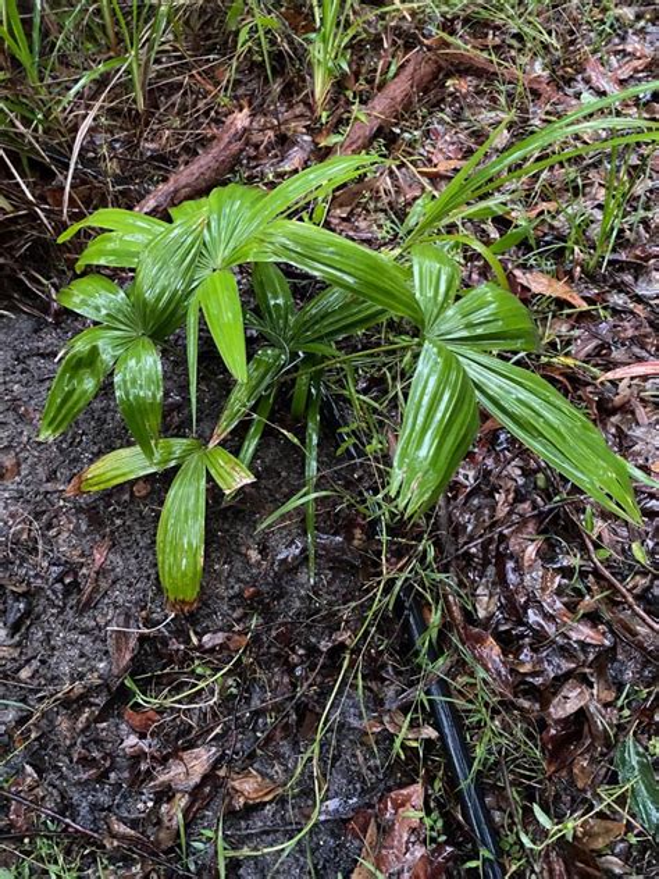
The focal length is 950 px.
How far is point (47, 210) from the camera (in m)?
1.249
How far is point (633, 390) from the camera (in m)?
1.268
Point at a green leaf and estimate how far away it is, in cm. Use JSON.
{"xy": [552, 430], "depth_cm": 93.1}
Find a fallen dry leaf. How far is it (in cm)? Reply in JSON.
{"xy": [401, 832], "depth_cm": 101.9}
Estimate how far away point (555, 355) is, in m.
1.291
